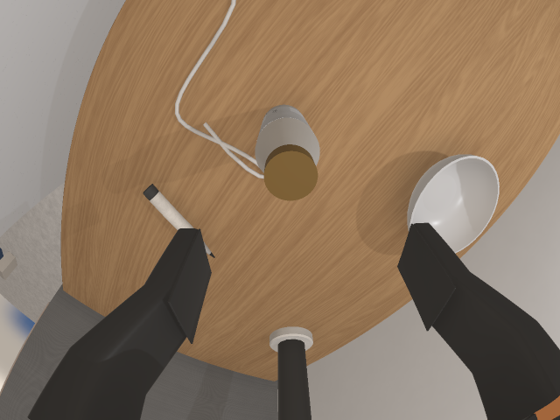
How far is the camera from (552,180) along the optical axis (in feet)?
0.988

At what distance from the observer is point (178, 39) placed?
7.96 inches

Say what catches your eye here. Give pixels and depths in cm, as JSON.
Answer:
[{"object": "bottle", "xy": [287, 160], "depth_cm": 13.0}, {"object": "marker", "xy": [169, 211], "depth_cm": 29.2}, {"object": "bowl", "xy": [456, 199], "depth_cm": 30.0}]

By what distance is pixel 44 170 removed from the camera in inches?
19.24

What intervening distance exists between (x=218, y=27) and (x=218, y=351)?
0.614 m

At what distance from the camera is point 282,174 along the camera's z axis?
0.135 metres

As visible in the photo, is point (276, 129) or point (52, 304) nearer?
point (276, 129)

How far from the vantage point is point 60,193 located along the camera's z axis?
3.816ft

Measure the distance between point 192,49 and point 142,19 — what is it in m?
0.076

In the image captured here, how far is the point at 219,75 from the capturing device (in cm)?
22.6

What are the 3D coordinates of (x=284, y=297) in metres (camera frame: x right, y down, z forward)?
(0.008, 0.149, 0.401)

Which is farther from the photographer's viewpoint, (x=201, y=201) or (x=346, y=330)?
(x=346, y=330)

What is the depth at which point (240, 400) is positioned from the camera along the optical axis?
0.513 meters

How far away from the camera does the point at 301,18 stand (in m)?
0.196

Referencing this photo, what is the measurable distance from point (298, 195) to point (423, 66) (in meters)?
0.230

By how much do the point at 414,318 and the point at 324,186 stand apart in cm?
44.6

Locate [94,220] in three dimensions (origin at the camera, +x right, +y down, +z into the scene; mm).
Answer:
(-294, 17, 317)
